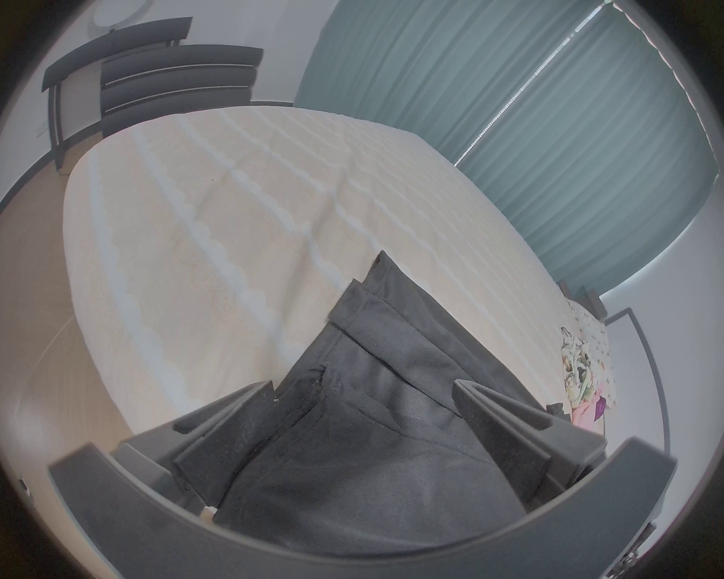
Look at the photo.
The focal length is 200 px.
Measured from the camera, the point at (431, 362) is 16.4 centimeters away.
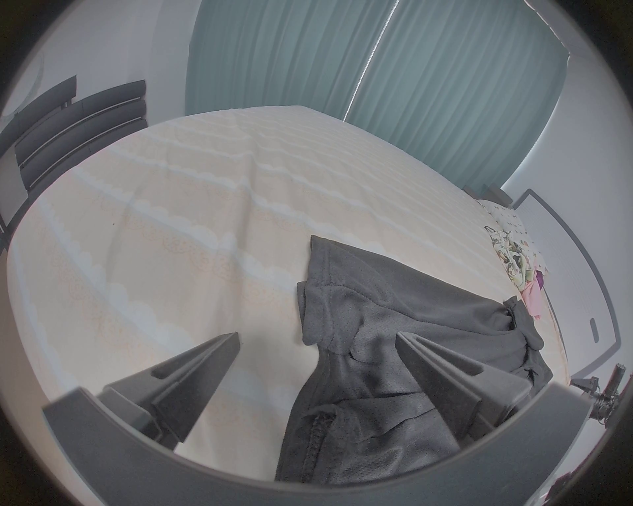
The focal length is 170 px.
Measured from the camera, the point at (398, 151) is 84.2 centimeters away.
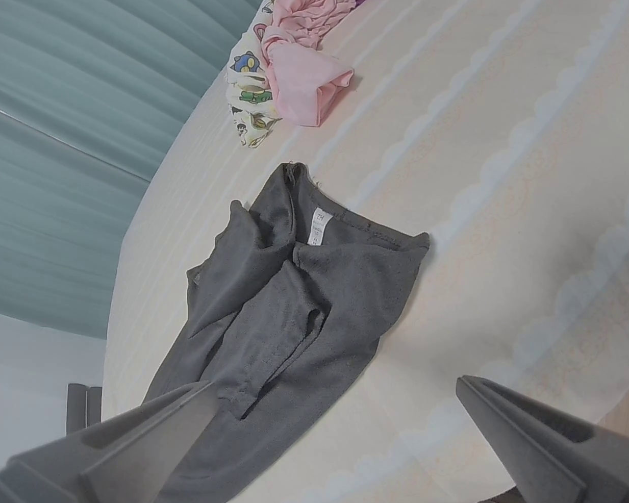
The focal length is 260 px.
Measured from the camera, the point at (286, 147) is 31.1 centimeters away.
